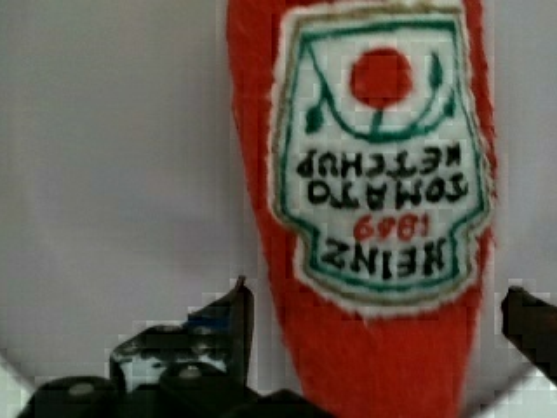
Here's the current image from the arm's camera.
(1) What is the distance between the camera and the surface at <439, 72> (cm)? Reply in plain English.
Solution: The distance from the camera to the surface at <439, 72> is 14.4 cm.
(2) How far does the surface at <218, 84> sit from the surface at <439, 72> (cm)? Reply in plain English.
Solution: The segment joining the surface at <439, 72> and the surface at <218, 84> has a length of 7.3 cm.
(3) Along the viewing direction, how far away is the surface at <218, 84> (cm)? Reply in plain English.
Solution: The distance between the lens and the surface at <218, 84> is 18.1 cm.
